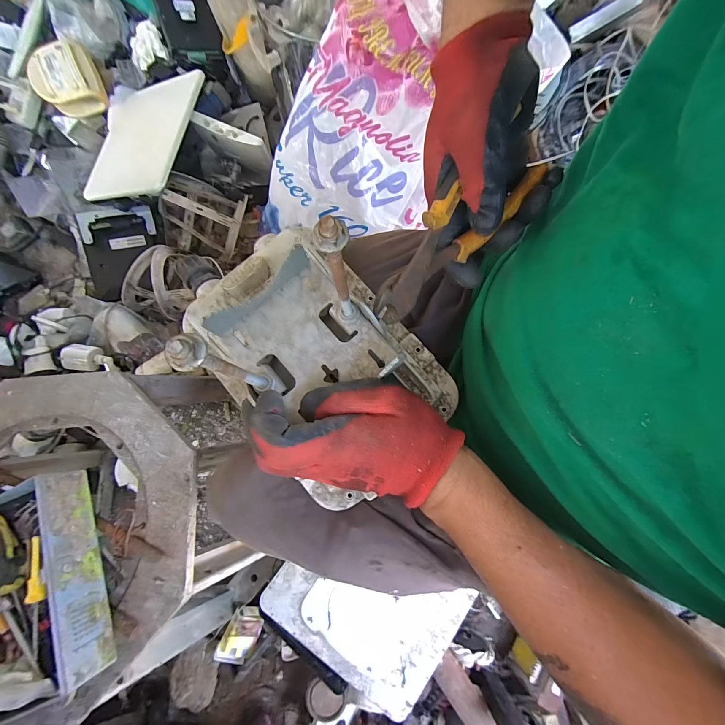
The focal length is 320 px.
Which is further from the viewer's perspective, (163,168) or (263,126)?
(263,126)

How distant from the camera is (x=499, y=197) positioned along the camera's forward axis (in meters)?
0.215

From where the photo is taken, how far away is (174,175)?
72.9 cm

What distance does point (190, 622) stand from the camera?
1.779ft

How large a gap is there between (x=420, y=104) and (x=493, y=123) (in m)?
0.335

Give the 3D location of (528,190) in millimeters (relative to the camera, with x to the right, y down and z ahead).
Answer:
(131, -136, 252)

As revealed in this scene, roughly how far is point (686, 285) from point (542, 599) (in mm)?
203

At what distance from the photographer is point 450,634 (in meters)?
0.542

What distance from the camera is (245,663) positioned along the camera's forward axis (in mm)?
628

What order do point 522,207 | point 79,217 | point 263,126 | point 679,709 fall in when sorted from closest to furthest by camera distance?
1. point 679,709
2. point 522,207
3. point 79,217
4. point 263,126

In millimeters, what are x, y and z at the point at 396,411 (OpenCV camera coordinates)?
(22, 32, 208)

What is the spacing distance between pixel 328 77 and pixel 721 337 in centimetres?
52.9

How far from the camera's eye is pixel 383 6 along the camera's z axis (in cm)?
39.2

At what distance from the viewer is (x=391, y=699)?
1.699 ft

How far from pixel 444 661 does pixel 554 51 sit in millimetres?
1047

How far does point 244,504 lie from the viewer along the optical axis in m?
0.310

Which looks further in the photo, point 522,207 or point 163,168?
point 163,168

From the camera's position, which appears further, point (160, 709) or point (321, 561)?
point (160, 709)

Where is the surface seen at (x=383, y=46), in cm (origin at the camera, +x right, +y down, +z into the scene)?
(2.6, -38.7, 38.9)

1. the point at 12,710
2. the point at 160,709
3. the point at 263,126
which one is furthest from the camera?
the point at 263,126

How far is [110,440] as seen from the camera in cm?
41.8

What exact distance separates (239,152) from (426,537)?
897mm

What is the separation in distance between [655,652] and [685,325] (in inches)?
7.35
